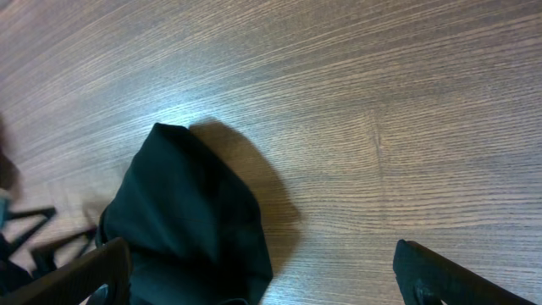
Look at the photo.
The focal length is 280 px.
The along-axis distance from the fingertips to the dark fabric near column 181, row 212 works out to 0.13 meters.
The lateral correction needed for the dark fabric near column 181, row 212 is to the left.
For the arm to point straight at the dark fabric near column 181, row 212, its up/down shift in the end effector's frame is 0.08 meters down.
